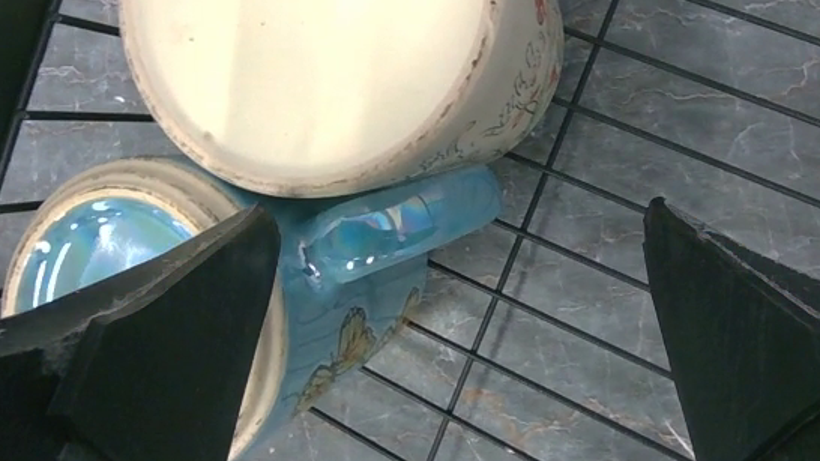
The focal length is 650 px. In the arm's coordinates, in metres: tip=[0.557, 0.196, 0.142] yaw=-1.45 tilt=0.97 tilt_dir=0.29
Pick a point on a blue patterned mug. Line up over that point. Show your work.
Blue patterned mug: pixel (138, 203)
Where the gripper would land: (490, 213)
Gap right in the image: about -0.076 m
Gap up in the image: about 0.003 m
Image right, in the arm's axes = (cos(yaw), sin(yaw)) = (cos(-1.45), sin(-1.45)) = (0.121, -0.993)
Image up, in the arm's axes = (-sin(yaw), cos(yaw)) = (0.993, 0.121)
Move = gap right * image right + gap up * image up = -0.076 * (0.121, -0.993) + 0.003 * (0.993, 0.121) = (-0.006, 0.076) m
New position = tip + move = (0.557, 0.196) + (-0.006, 0.076) = (0.551, 0.272) m
Length of the move = sqrt((-0.006)^2 + 0.076^2) = 0.076 m
Lined up already (within 0.02 m)? 0.076 >= 0.02, so no
